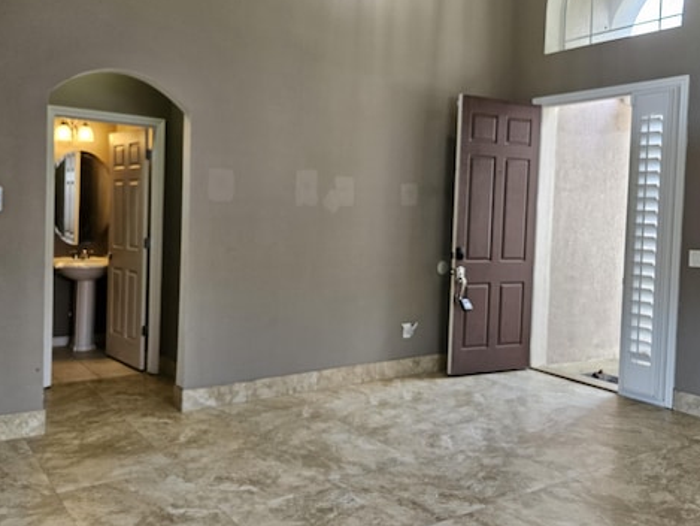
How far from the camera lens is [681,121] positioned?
4.68m

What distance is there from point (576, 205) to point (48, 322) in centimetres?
482

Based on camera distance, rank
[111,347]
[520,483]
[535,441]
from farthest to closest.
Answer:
[111,347]
[535,441]
[520,483]

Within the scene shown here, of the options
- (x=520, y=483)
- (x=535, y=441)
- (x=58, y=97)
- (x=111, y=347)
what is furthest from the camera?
(x=111, y=347)

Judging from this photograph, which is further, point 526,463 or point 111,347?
point 111,347

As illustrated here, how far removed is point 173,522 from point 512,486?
1.69 m

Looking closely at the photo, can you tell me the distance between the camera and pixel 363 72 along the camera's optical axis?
16.6ft

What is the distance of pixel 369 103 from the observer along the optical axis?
16.8ft

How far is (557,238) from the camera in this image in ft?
20.0

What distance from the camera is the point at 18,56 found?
3647 mm

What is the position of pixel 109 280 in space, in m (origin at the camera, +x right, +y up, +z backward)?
(-2.22, -0.16, -5.94)

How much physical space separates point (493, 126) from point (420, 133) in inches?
25.2

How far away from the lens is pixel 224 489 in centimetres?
322

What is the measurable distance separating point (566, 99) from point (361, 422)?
131 inches

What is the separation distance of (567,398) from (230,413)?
260 cm

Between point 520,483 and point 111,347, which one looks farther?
point 111,347

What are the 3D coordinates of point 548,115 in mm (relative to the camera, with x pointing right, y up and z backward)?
(1828, 1355, -5834)

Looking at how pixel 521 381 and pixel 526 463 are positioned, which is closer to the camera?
pixel 526 463

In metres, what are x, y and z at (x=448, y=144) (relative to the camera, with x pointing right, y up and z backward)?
(0.87, 1.05, -5.63)

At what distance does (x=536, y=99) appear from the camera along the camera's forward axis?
19.0 feet

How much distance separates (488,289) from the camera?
5612 millimetres

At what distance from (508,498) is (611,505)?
0.50 meters

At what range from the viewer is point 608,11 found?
17.9 feet
